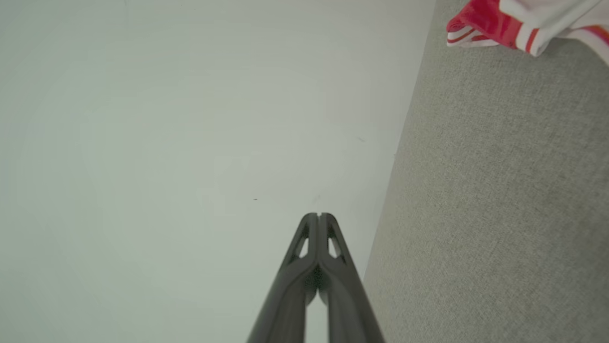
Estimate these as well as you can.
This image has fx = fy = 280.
What's the camera's distance to the spot at <381, 89>? Roughly is fine.
0.61 m
is the spot at <28, 95> nearer to camera compared to the garment at pixel <560, 12>
No
Would you say the spot at <188, 11> lies more than 0.2 m from where the camera is?
Yes
How far apart are the spot at <264, 240> and the garment at pixel <560, 12> in real space, point to point? Roughly is fine.
0.74 m
depth check: the spot at <302, 142> vs the spot at <264, 240>, which is farther
The spot at <264, 240>
Quick one: the spot at <301, 85> nearer the lens than the spot at <527, 53>?
No
Distance of the spot at <28, 95> relative to the spot at <302, 142>? Roughly is fine.
0.62 m
